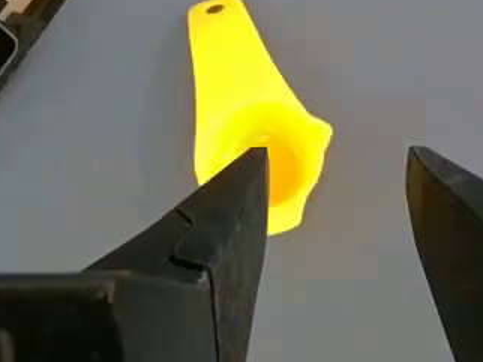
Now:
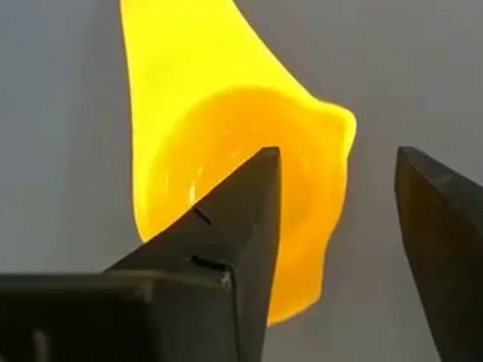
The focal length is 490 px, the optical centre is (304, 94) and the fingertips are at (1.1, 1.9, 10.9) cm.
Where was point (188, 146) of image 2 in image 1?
[228, 135]
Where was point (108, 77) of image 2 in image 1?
[173, 85]
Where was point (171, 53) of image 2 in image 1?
[222, 74]
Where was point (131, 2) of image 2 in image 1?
[196, 36]
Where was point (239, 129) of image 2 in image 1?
[259, 129]
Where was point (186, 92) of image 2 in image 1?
[230, 101]
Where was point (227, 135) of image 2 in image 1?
[252, 131]
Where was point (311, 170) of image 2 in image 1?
[300, 159]
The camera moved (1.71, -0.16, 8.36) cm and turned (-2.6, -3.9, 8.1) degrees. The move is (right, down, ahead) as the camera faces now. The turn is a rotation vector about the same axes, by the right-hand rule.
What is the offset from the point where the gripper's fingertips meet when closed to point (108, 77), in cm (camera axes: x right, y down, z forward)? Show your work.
Match in image 1: (173, 85)
Lens distortion: small
With the camera's turn undone = (173, 85) rotated by (2.6, 3.9, -8.1) degrees = (206, 79)
Shift in x = 206 - 108 = 98 px
Pixels from centre = 206 - 304 = -98 px
Depth = (focal length × move right - pixels from centre × move ahead) / shift = (490 × 1.71 - (-98) × 8.36) / 98 = (837.9 - (-819.28)) / 98 = 1657.18 / 98 = 16.9 cm
Right of the camera = (x - centre x) × depth / focal length = (108 - 304) × 16.9 / 490 = -6.8 cm
Down from the camera = (y - centre y) × depth / focal length = (77 - 94) × 16.9 / 490 = -0.6 cm
From the fingertips = (right, down, depth) - fingertips = (-6.8, -0.6, 16.9) - (1.1, 1.9, 10.9) = (-7.9, -2.5, 6.0) cm
Between the fingers? no
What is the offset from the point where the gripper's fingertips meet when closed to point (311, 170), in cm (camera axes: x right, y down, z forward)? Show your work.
Match in image 1: (300, 159)
Lens distortion: small
With the camera's turn undone = (300, 159) rotated by (2.6, 3.9, -8.1) degrees = (341, 134)
Shift in y = 134 - 170 = -36 px
Pixels from centre = 134 - 94 = 40 px
Depth = (focal length × move down - pixels from centre × move ahead) / shift = (490 × (-0.16) - 40 × 8.36) / (-36) = (-78.4 - 334.4) / (-36) = -412.8 / (-36) = 11.5 cm
Right of the camera = (x - centre x) × depth / focal length = (311 - 304) × 11.5 / 490 = 0.2 cm
Down from the camera = (y - centre y) × depth / focal length = (170 - 94) × 11.5 / 490 = 1.8 cm
From the fingertips = (right, down, depth) - fingertips = (0.2, 1.8, 11.5) - (1.1, 1.9, 10.9) = (-0.9, -0.1, 0.6) cm
Between the fingers? yes
